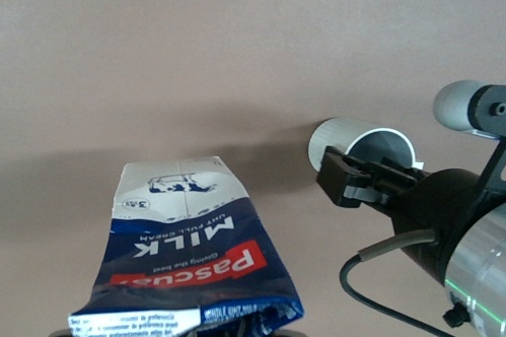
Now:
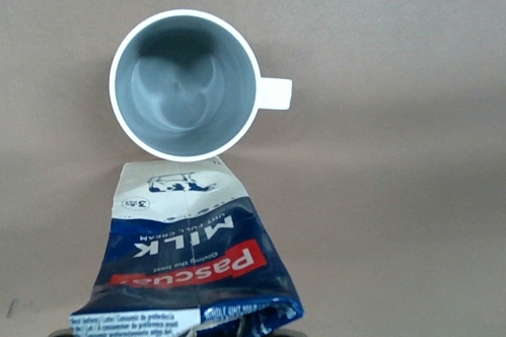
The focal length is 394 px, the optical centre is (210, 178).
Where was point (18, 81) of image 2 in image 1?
[245, 137]
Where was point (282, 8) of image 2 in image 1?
[404, 105]
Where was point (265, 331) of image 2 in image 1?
on the gripper
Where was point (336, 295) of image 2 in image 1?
[402, 282]
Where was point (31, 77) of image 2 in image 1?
[253, 135]
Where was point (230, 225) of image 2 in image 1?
moved
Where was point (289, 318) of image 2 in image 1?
on the gripper
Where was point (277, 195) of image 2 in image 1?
[379, 216]
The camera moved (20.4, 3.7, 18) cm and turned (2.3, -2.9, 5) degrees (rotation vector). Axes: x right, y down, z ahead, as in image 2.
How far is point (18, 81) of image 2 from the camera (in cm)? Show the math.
Match in image 1: (245, 137)
Lens distortion: small
Corrected for the turn = (245, 137) rotated by (-2.3, 2.9, -5) degrees = (262, 149)
Shift in x = 262 - 18 = 244 px
Pixels from centre = 262 - 210 = 52 px
Depth = (focal length * move right - pixels from centre * move ahead) / shift = (394 * 20.4 - 52 * 18) / 244 = (8037.6 - 936) / 244 = 7101.6 / 244 = 29.1 cm
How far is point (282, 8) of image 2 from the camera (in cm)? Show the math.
Match in image 1: (404, 105)
Lens distortion: small
Corrected for the turn = (404, 105) rotated by (-2.3, 2.9, -5) degrees = (421, 102)
Shift in x = 421 - 282 = 139 px
Pixels from centre = 421 - 210 = 211 px
Depth = (focal length * move right - pixels from centre * move ahead) / shift = (394 * 20.4 - 211 * 18) / 139 = (8037.6 - 3798) / 139 = 4239.6 / 139 = 30.5 cm
